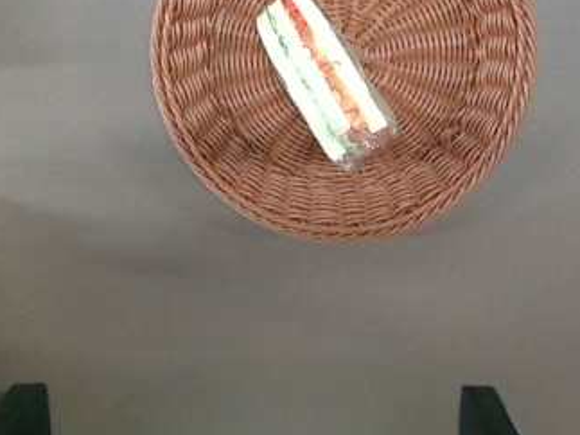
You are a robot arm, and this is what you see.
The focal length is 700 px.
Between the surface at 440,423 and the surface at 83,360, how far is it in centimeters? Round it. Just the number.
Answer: 35
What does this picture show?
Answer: A wrapped sandwich lies in a round brown woven basket on a plain grey surface, with two dark gripper fingertips at the bottom edge.
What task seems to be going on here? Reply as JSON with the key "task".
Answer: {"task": "moving a wrapped sandwich into or out of a woven basket"}
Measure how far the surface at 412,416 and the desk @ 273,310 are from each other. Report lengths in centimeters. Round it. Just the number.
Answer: 17
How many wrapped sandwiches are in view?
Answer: One
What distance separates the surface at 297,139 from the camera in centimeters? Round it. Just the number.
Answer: 59
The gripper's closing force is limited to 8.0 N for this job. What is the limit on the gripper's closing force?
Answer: 8.0 N
